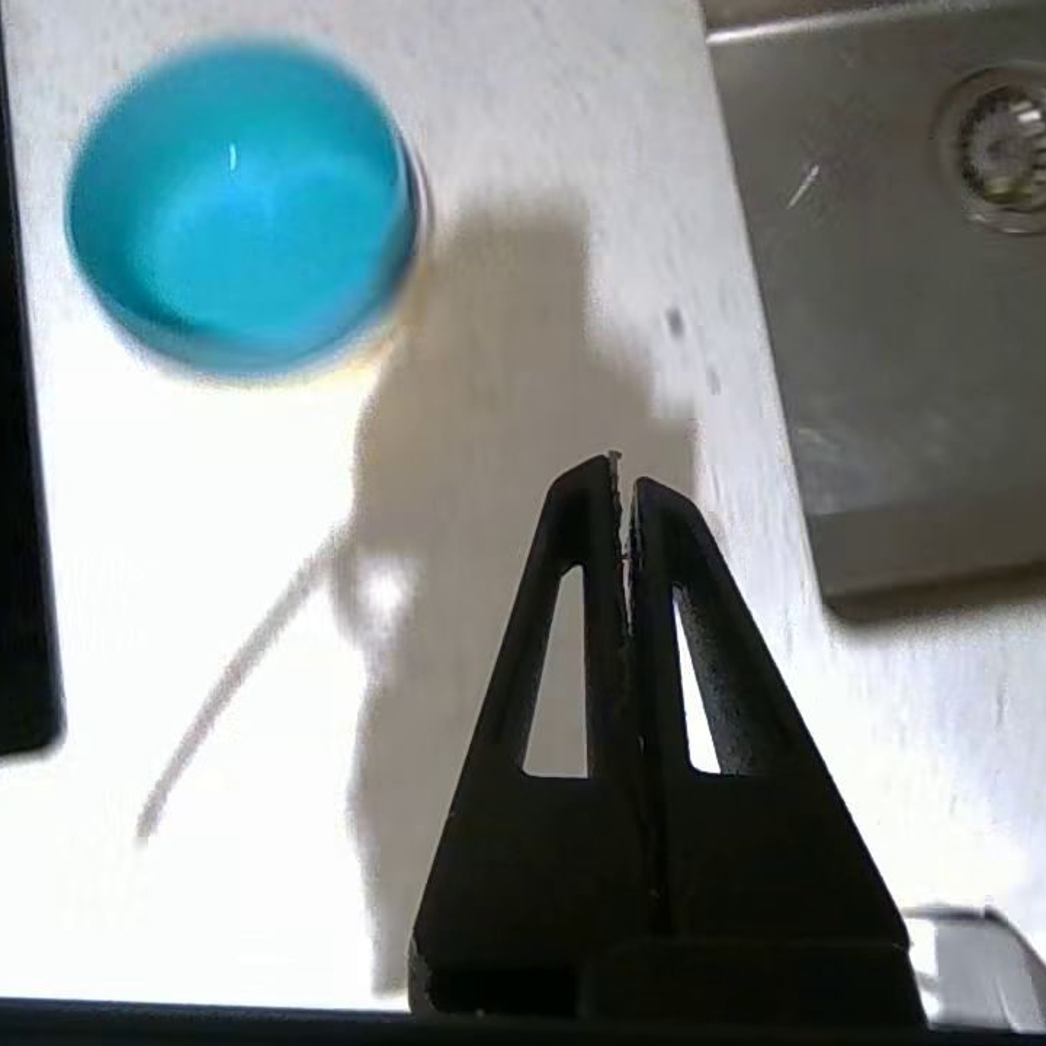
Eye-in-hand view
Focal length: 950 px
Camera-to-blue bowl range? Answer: About 34.8 cm
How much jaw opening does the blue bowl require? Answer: About 11.7 cm
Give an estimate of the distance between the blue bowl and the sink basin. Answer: About 30.9 cm
